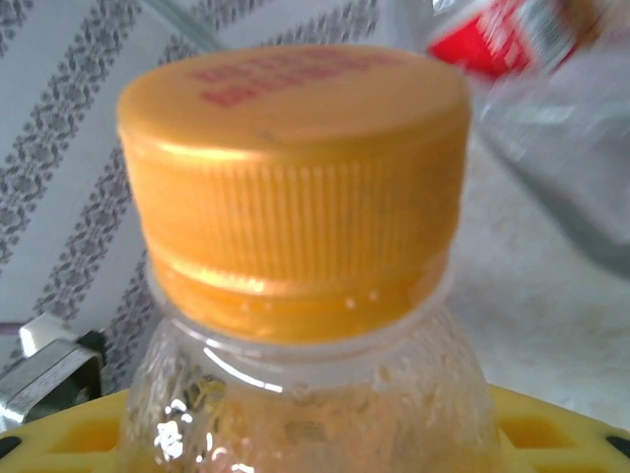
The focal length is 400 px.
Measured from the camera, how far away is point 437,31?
0.221m

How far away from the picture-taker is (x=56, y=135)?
0.679 meters

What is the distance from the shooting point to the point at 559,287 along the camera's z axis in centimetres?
37.2

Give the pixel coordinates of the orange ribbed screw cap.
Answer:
[291,188]

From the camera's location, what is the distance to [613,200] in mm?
123

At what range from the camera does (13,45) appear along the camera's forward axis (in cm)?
63.3

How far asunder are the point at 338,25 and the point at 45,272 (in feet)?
2.182

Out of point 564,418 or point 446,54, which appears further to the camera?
point 446,54

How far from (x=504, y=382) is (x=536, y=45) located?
29.6 cm

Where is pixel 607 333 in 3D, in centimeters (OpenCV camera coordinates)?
(24.6, 8.2, 33.4)

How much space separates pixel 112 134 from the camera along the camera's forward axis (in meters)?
0.741

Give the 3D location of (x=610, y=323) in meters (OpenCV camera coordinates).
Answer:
(0.250, 0.074, 0.336)

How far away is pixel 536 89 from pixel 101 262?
2.543 feet

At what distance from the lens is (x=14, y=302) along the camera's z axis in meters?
0.652

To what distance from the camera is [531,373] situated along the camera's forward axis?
358 millimetres

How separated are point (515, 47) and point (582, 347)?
0.270 metres

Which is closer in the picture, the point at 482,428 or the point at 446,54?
the point at 482,428

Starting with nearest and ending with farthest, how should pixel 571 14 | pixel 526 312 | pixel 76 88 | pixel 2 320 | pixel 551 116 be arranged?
pixel 551 116 < pixel 571 14 < pixel 526 312 < pixel 2 320 < pixel 76 88
